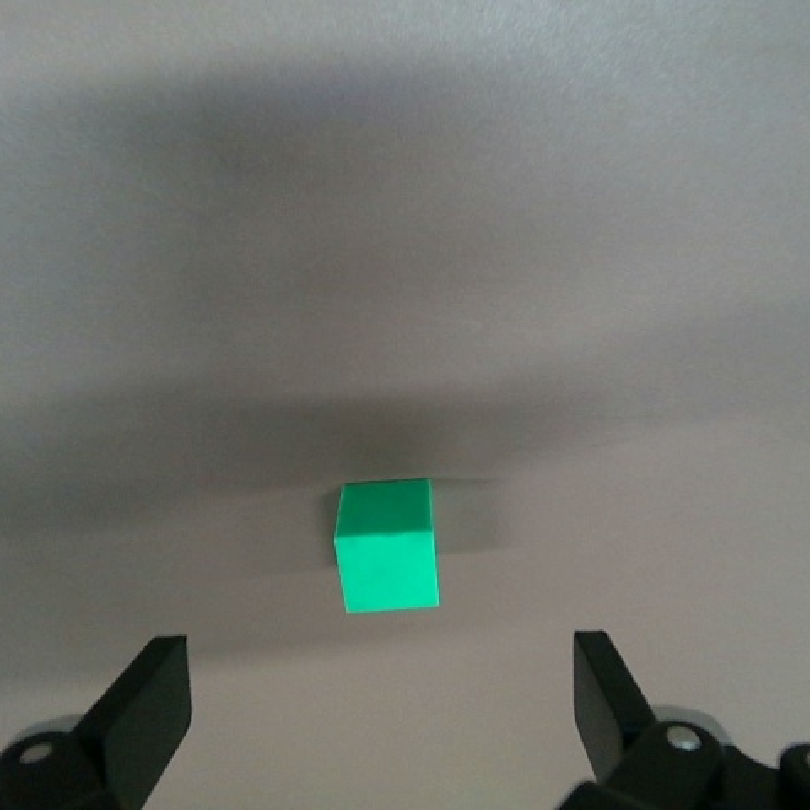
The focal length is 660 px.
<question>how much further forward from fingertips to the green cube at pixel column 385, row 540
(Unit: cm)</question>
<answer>6.9</answer>
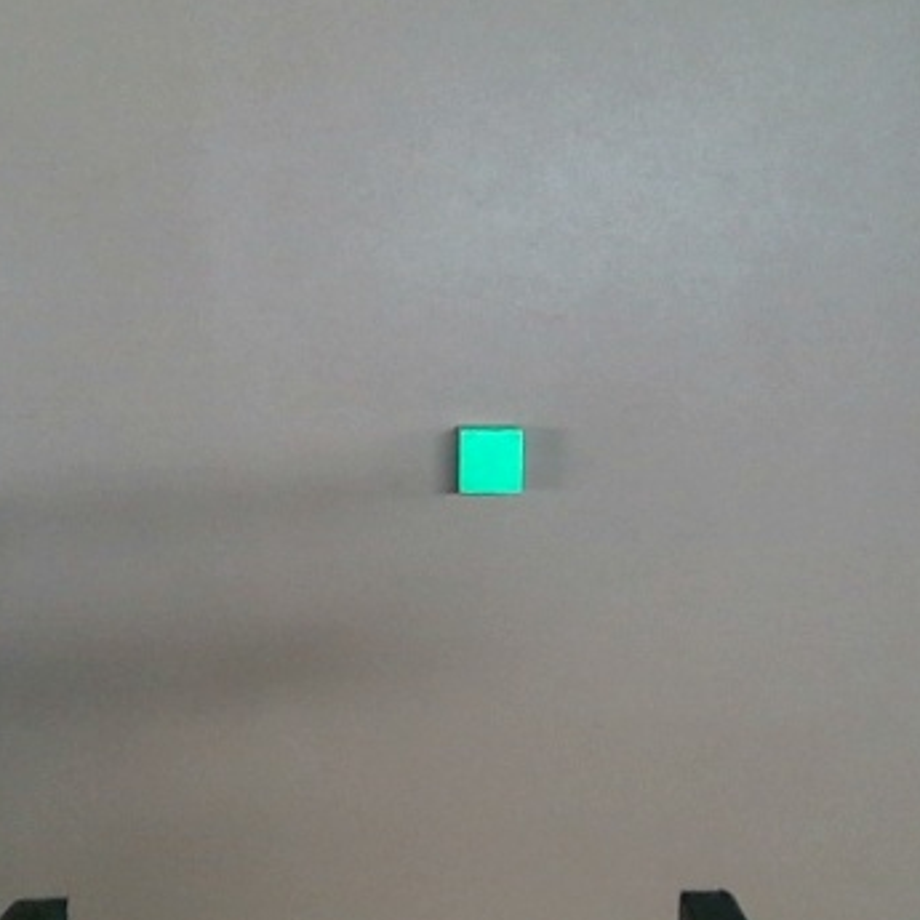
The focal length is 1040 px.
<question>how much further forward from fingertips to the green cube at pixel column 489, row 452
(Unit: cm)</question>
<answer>42.6</answer>
